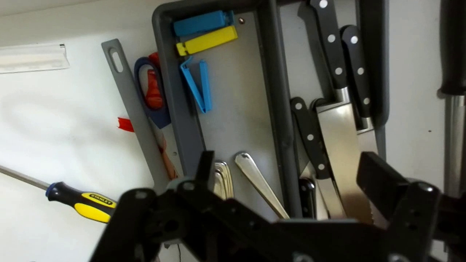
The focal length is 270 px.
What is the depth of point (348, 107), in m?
0.290
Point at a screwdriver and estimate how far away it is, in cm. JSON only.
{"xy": [82, 202], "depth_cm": 32.4}
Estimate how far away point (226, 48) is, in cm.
29.1
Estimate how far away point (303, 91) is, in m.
0.308
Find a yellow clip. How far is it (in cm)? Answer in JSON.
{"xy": [208, 40], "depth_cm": 27.8}
